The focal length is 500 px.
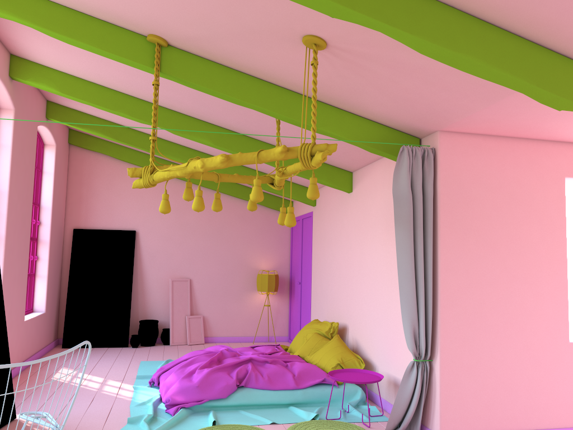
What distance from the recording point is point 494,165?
485cm

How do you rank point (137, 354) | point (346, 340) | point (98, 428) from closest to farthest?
point (98, 428)
point (346, 340)
point (137, 354)

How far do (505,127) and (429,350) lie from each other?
2177mm

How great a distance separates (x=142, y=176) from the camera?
4392mm

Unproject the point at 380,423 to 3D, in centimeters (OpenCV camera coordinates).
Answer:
(98, 211, 517)

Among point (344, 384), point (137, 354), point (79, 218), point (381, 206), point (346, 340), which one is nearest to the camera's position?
point (344, 384)

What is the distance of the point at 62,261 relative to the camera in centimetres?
950

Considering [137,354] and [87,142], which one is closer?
[137,354]

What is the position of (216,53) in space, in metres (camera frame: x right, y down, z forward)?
(-0.63, -1.50, 4.46)

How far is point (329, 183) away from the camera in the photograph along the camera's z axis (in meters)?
6.92

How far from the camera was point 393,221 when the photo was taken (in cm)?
564

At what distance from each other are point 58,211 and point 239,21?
659cm

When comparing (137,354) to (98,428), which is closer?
(98,428)

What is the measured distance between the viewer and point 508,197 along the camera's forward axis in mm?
4858

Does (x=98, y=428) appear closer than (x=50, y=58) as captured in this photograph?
Yes

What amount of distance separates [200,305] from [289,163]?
443 centimetres

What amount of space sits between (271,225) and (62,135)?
4363mm

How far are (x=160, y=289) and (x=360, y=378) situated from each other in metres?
5.64

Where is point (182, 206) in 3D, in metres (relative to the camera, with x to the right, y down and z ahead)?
(-2.12, -0.28, 10.08)

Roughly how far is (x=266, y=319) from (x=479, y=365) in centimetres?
610

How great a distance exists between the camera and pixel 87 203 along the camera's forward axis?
9.68 metres

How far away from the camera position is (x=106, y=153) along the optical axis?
971 centimetres

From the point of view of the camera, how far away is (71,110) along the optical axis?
26.1 ft
